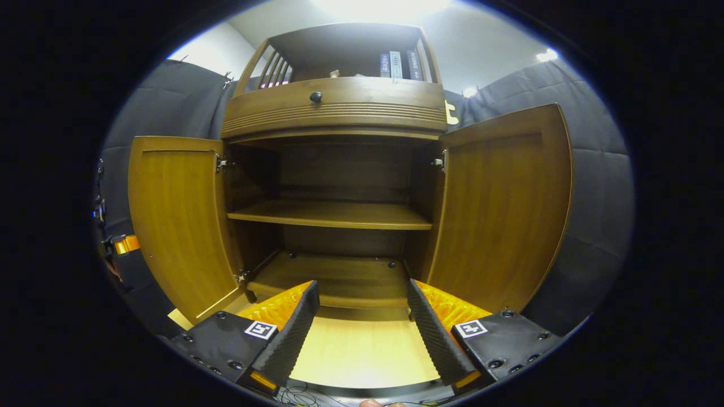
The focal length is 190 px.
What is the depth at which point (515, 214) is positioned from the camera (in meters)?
0.153

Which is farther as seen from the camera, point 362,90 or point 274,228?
point 274,228

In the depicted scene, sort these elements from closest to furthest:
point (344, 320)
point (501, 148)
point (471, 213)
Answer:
point (501, 148)
point (471, 213)
point (344, 320)

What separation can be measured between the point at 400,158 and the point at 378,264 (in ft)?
1.595

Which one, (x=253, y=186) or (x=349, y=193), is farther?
(x=349, y=193)

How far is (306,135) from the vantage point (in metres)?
0.354

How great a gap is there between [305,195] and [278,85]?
19.31 inches

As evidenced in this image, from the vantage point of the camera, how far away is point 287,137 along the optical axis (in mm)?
358

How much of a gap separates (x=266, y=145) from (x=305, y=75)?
0.466m

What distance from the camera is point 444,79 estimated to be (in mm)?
924

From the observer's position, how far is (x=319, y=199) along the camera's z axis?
713mm

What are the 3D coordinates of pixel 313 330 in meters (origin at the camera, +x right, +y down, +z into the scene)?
(-0.149, 0.417, 0.409)

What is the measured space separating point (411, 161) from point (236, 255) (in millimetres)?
715

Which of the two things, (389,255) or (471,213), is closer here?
(471,213)

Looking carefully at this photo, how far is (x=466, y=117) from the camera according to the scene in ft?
3.001

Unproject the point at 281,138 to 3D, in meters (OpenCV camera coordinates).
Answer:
(-0.199, -0.192, 0.381)

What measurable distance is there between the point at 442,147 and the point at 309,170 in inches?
20.35

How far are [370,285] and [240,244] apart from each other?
1.487ft

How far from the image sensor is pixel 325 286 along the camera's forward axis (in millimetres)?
537

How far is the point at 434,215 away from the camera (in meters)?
0.380

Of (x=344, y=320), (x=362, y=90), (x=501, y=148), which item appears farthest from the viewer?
(x=344, y=320)

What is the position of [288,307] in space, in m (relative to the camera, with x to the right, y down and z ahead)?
(-0.050, 0.075, 0.096)

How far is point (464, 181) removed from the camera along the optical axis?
267 mm
